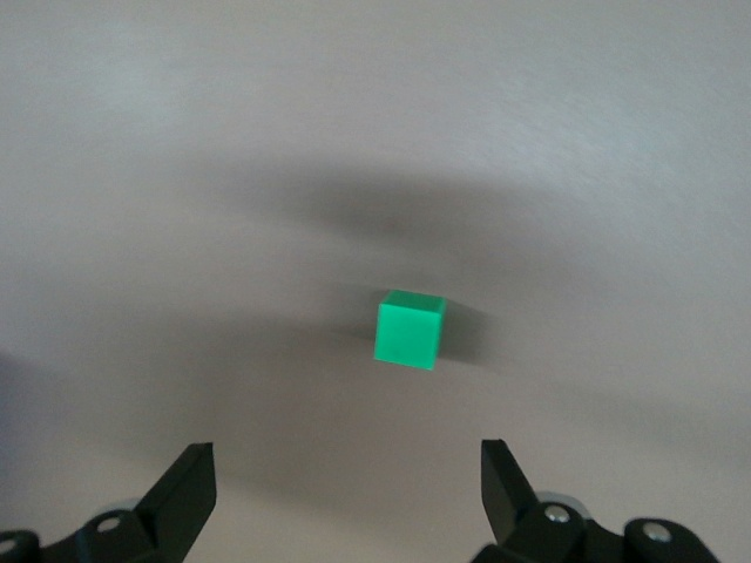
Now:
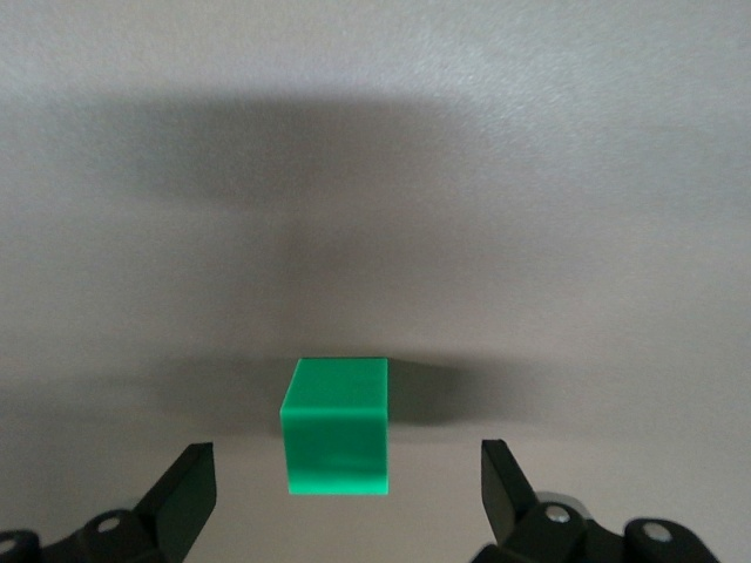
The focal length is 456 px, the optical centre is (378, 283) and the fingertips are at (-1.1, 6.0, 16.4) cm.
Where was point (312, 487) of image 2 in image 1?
[387, 356]
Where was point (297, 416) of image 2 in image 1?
[389, 309]
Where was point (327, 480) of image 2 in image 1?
[397, 353]
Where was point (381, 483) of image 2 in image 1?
[428, 362]
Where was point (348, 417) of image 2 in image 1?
[416, 316]
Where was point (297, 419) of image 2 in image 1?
[388, 310]
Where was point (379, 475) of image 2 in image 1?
[427, 356]
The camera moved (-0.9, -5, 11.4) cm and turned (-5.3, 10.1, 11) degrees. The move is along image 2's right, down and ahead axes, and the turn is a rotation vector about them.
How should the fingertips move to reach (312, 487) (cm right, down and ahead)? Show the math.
Same point in image 1: (387, 356)
Lens distortion: small
Corrected for the turn = (387, 356) rotated by (5.3, -10.1, -11) degrees = (317, 319)
Shift in y = 319 - 487 = -168 px
Pixels from centre = 319 - 283 = 36 px
Depth = (focal length · move down - pixels from centre · move ahead) / shift = (456 · (-5) - 36 · 11.4) / (-168) = (-2280 - 410.4) / (-168) = -2690.4 / (-168) = 16.0 cm
Right of the camera = (x - centre x) · depth / focal length = (312 - 378) · 16.0 / 456 = -2.3 cm
Down from the camera = (y - centre y) · depth / focal length = (487 - 283) · 16.0 / 456 = 7.2 cm
From the fingertips = (right, down, depth) - fingertips = (-2.3, 7.2, 16.0) - (-1.1, 6.0, 16.4) = (-1.2, 1.2, -0.4) cm
Between the fingers? maybe
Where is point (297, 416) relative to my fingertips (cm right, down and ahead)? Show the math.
Same point in image 1: (389, 309)
Lens distortion: small
Corrected for the turn = (389, 309) rotated by (5.3, -10.1, -11) degrees = (309, 272)
Shift in y = 272 - 416 = -144 px
Pixels from centre = 272 - 283 = -11 px
Depth = (focal length · move down - pixels from centre · move ahead) / shift = (456 · (-5) - (-11) · 11.4) / (-144) = (-2280 - (-125.4)) / (-144) = -2154.6 / (-144) = 15.0 cm
Right of the camera = (x - centre x) · depth / focal length = (297 - 378) · 15.0 / 456 = -2.7 cm
Down from the camera = (y - centre y) · depth / focal length = (416 - 283) · 15.0 / 456 = 4.4 cm
From the fingertips = (right, down, depth) - fingertips = (-2.7, 4.4, 15.0) - (-1.1, 6.0, 16.4) = (-1.6, -1.6, -1.4) cm
Between the fingers? maybe
